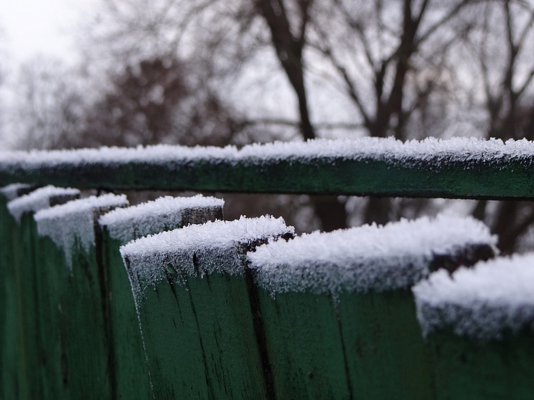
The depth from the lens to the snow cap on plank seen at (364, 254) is 0.31 meters.
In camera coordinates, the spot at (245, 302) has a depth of 0.38 meters.
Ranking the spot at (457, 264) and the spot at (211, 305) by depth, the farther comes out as the spot at (211, 305).
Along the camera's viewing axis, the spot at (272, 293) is 0.36 meters out.
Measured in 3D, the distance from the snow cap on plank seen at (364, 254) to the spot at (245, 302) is 0.10 meters.
